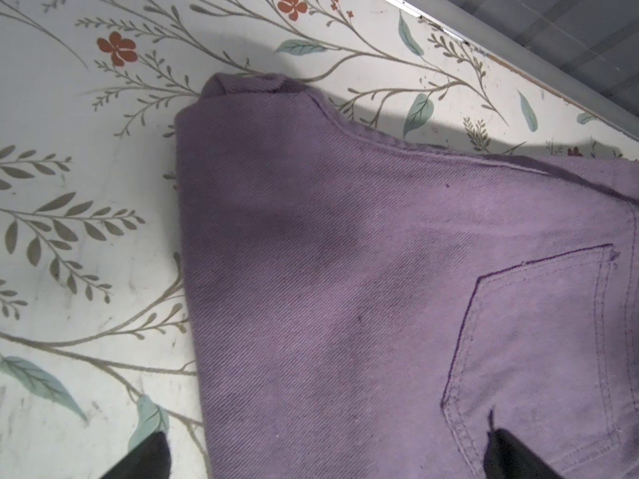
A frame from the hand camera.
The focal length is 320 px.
Along the gripper's pointing direction, how far is the fingertip plane from the folded purple jeans near (339, 300)? Roughly is fine. Say it as you would aloud.
Answer: sixty-four millimetres
How far above or below the gripper's pointing line does the folded purple jeans near (339, 300) sit in the in-hand camera? Roughly is fine. Say it as you would aloud.
Answer: up by eight millimetres
